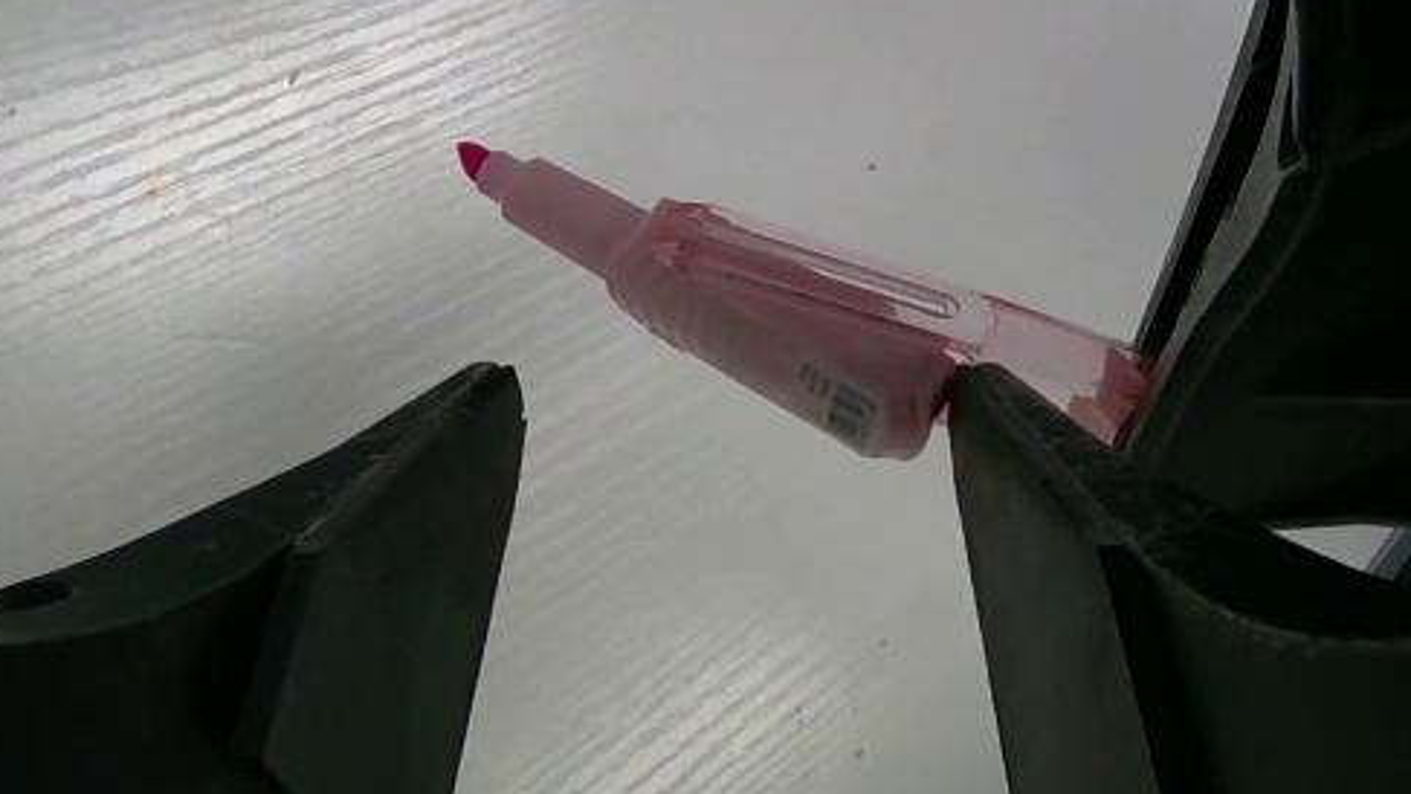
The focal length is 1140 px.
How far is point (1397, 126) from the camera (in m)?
0.087
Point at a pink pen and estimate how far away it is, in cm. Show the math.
Pixel: (856, 343)
Endpoints: (760, 393), (810, 241)
Size in the image = √((810 − 760)² + (393 − 241)²) = 160 px
True size ≈ 2.2 cm
Depth = focal length × true size / size in the image = 1140 × 2.2 / 160 = 15.7 cm
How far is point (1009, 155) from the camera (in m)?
0.338
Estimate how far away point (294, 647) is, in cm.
8.0
